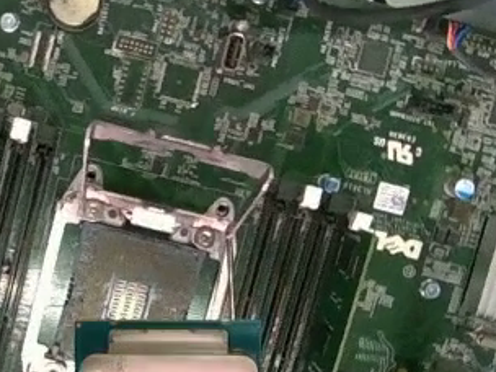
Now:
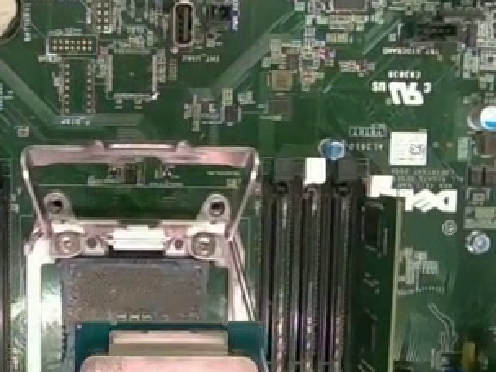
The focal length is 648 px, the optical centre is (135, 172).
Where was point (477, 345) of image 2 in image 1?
[409, 371]
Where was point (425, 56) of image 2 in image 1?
[422, 125]
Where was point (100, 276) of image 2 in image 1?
[112, 243]
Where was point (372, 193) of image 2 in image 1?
[354, 226]
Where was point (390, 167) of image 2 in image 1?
[373, 210]
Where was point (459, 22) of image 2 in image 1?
[456, 104]
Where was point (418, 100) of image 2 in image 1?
[409, 160]
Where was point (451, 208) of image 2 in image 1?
[414, 255]
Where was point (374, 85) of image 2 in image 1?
[375, 139]
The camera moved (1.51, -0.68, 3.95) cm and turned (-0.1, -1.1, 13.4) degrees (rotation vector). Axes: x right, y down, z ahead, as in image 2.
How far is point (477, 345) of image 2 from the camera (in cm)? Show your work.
Match in image 1: (409, 371)
Lens distortion: small
With the camera's turn undone = (409, 371) rotated by (0.1, 1.1, -13.4) degrees = (463, 301)
Shift in y = 301 - 345 = -44 px
Pixels from centre = 301 - 172 = 129 px
Depth = (focal length * move down - pixels from centre * move ahead) / shift = (648 * (-0.68) - 129 * 3.95) / (-44) = (-440.64 - 509.55) / (-44) = -950.19 / (-44) = 21.6 cm
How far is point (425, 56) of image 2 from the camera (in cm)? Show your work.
Match in image 1: (422, 125)
Lens distortion: small
With the camera's turn undone = (422, 125) rotated by (0.1, 1.1, -13.4) degrees = (418, 56)
Shift in x = 418 - 425 = -7 px, too small to triangulate
Depth: about 22.3 cm
